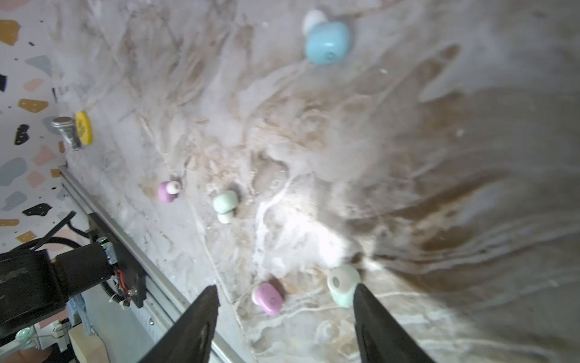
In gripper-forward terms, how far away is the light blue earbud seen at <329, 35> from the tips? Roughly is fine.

~2 inches.

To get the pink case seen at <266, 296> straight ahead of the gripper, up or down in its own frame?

Down.

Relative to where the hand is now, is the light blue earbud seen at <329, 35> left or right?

Right.

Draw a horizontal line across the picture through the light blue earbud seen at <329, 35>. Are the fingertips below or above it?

Below.

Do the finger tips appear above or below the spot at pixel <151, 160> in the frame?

Below.

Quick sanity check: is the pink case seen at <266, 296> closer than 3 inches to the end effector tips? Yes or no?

Yes.

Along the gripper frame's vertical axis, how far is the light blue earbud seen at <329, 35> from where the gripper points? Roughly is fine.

4 inches up.

